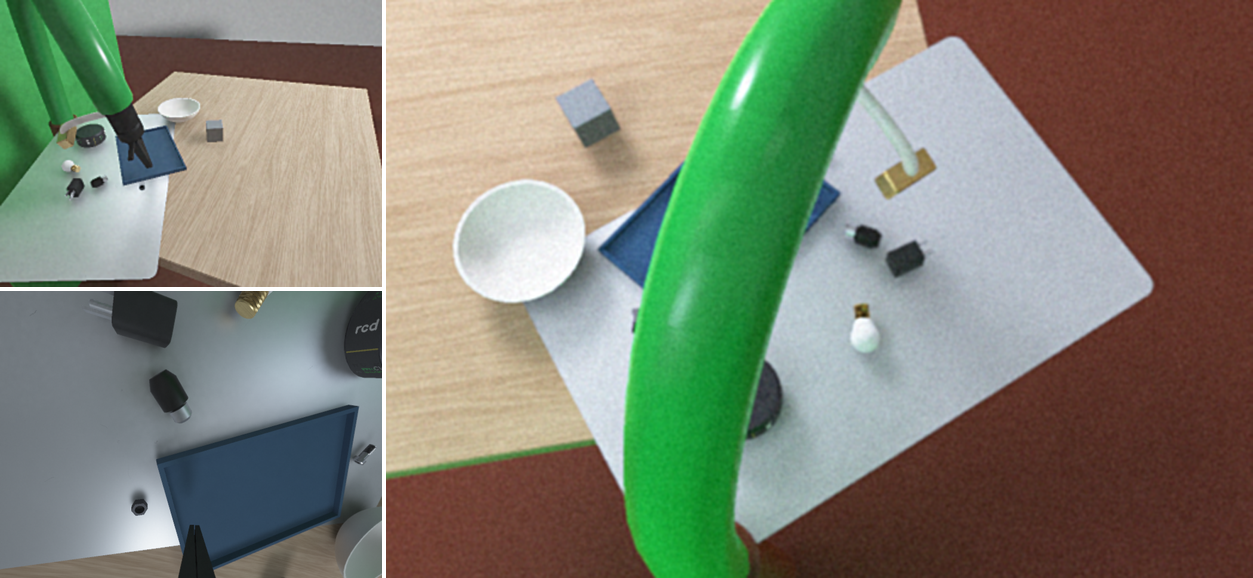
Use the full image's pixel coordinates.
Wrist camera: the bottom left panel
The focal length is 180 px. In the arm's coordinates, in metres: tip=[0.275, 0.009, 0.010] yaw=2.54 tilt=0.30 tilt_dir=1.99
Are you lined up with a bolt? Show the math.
Bolt: at (364, 455)
Spot straight below the gripper: (188, 514)
Offset right in the image ≈ 0.221 m
Offset up in the image ≈ 0.055 m
Image right, in the arm's axes = (cos(yaw), sin(yaw)) = (cos(2.54), sin(2.54)) = (-0.824, 0.566)
Image up, in the arm's axes = (-sin(yaw), cos(yaw)) = (-0.566, -0.824)
Move = offset right × image right + offset up × image up = 0.221 × (-0.824, 0.566) + 0.055 × (-0.566, -0.824) = (-0.213, 0.080) m
Goal = tip + move = (0.275, 0.009) + (-0.213, 0.080) = (0.062, 0.089) m
Length of the move = √((-0.213)² + 0.080²) = 0.228 m
Lined up (within 0.02 m)? 0.228 ≥ 0.02, so no
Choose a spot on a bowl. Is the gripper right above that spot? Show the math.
Bowl: at (366, 550)
Spot straight below the gripper: (188, 514)
Offset right in the image ≈ 0.303 m
Offset up in the image ≈ -0.120 m
Image right, in the arm's axes = (cos(yaw), sin(yaw)) = (cos(2.54), sin(2.54)) = (-0.824, 0.566)
Image up, in the arm's axes = (-sin(yaw), cos(yaw)) = (-0.566, -0.824)
Move = offset right × image right + offset up × image up = 0.303 × (-0.824, 0.566) + (-0.120) × (-0.566, -0.824) = (-0.182, 0.270) m
Goal = tip + move = (0.275, 0.009) + (-0.182, 0.270) = (0.093, 0.279) m
Length of the move = √((-0.182)² + 0.270²) = 0.326 m
Lined up (within 0.02 m)? 0.326 ≥ 0.02, so no
